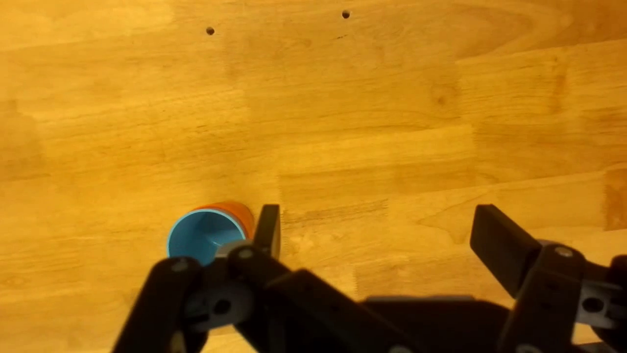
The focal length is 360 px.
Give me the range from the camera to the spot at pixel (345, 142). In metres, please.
0.437
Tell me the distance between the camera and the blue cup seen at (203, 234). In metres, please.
0.434
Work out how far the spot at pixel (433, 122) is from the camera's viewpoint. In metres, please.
0.432
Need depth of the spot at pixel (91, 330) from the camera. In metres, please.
0.472
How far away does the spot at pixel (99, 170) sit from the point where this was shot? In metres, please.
0.448
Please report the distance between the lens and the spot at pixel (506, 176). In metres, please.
0.438
